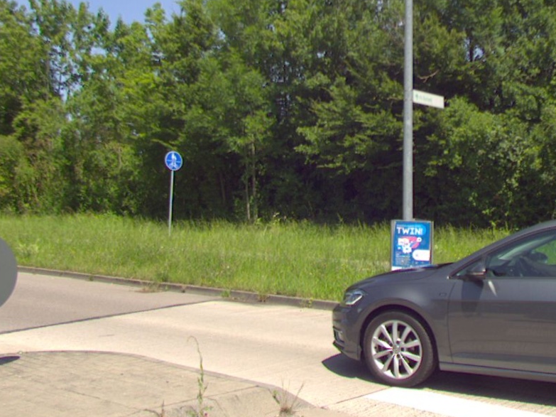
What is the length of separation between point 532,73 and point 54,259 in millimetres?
13835

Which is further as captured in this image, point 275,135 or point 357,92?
point 275,135

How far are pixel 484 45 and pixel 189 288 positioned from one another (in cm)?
1146

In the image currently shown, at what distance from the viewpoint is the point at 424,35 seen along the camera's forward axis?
63.5 ft

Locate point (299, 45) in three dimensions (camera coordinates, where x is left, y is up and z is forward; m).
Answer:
(-0.80, 5.66, 25.19)

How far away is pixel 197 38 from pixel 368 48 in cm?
771

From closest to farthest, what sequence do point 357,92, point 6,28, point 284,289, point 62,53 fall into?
point 284,289 < point 357,92 < point 6,28 < point 62,53

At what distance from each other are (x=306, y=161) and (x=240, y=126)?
327cm

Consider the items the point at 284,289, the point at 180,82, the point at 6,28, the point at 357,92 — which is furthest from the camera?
the point at 6,28

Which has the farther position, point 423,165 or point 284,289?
point 423,165

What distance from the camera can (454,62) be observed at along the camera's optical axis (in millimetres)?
20217

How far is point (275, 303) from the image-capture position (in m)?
11.6

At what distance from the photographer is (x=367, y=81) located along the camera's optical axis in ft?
71.2

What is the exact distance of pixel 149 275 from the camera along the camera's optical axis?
14401 mm

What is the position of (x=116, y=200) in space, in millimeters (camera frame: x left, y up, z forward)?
(7586, 371, 34237)

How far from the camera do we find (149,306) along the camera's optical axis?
1182 centimetres

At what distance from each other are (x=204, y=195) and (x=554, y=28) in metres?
15.0

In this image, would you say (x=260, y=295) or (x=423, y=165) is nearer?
(x=260, y=295)

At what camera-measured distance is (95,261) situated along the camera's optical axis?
16.2 metres

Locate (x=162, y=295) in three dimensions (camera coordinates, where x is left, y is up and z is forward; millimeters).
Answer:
(2105, -1567, 13400)

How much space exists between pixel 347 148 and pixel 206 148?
715cm

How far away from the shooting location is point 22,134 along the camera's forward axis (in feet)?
138

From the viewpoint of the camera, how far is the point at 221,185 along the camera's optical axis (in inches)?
1142
